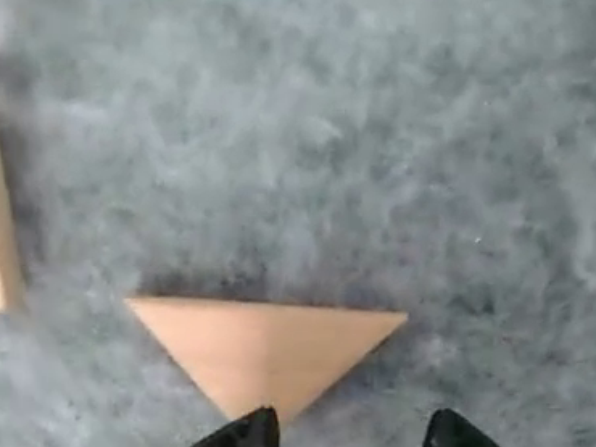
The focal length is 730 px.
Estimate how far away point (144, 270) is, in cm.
13.1
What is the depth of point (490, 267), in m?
0.13
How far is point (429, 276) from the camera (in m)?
0.13
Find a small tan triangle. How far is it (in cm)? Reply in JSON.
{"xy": [268, 347], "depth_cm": 12.6}
